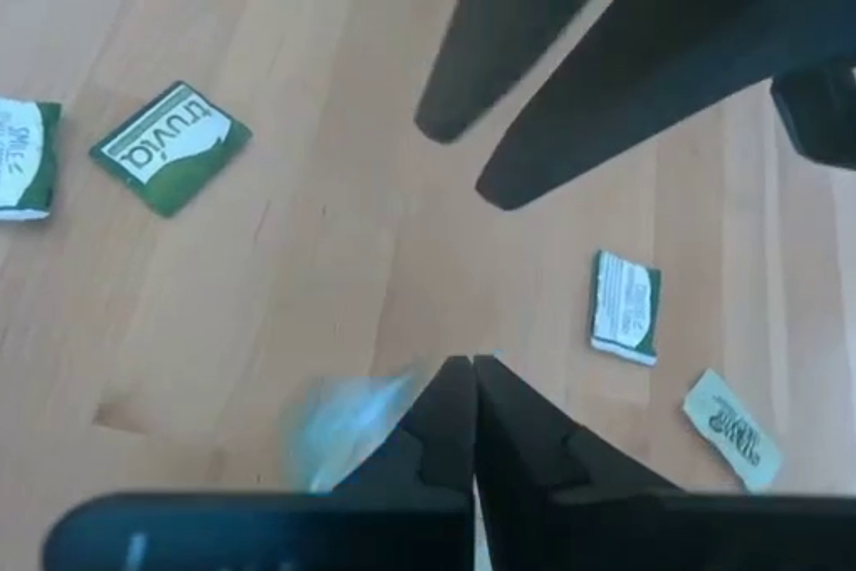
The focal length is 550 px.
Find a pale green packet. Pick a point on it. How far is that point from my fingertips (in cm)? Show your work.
Where the fingertips would meet: at (465, 395), depth ≈ 10.9 cm
Pale green packet: at (724, 422), depth ≈ 28.1 cm
Forward = object depth - fingertip depth = 28.1 - 10.9 = 17.2 cm
Right of the fingertips ≈ 15.1 cm
Down from the fingertips ≈ 4.4 cm
Total distance = √(forward² + right² + down²) = √(17.2² + 15.1² + 4.4²) = 23.3 cm
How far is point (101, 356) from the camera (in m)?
0.198
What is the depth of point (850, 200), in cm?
36.3
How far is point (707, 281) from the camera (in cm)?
30.3
